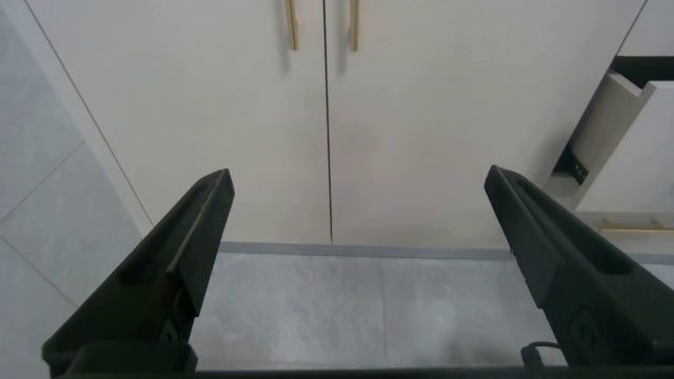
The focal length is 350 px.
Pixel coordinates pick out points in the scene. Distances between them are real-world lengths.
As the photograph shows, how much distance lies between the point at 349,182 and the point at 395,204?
0.091m

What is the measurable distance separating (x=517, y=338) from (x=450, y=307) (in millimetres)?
137

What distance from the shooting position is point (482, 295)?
74.5cm

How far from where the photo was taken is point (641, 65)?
0.439m

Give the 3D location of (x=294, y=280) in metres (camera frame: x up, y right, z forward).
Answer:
(-0.193, -0.094, 0.765)

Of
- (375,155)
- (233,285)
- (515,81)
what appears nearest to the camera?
(515,81)

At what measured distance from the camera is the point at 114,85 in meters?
0.460

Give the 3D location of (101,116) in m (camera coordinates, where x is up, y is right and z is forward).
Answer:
(0.112, -0.339, 0.492)

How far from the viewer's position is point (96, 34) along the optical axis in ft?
1.368

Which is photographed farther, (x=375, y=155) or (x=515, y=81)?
(x=375, y=155)

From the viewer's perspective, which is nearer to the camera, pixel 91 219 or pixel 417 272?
pixel 91 219

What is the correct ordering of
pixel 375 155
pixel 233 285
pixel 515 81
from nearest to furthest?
pixel 515 81, pixel 375 155, pixel 233 285

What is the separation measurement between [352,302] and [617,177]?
515 mm

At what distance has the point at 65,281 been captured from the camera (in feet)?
1.685

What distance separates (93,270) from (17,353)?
13.8cm

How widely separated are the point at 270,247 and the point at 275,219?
0.102m

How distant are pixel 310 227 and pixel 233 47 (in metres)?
0.323

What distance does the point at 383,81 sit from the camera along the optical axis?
17.22 inches

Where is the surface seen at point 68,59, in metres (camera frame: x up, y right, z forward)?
(0.173, -0.345, 0.439)

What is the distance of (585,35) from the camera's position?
394 millimetres

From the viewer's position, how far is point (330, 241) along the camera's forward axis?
2.135 ft

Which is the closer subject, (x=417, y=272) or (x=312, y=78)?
(x=312, y=78)

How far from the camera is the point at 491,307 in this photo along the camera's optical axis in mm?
723
